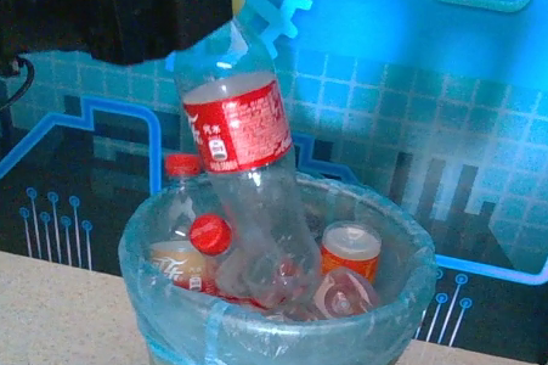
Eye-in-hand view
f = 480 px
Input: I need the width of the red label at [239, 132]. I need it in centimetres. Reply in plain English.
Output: 5.9 centimetres wide.
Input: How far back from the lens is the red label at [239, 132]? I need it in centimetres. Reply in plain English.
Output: Maybe 28.7 centimetres.
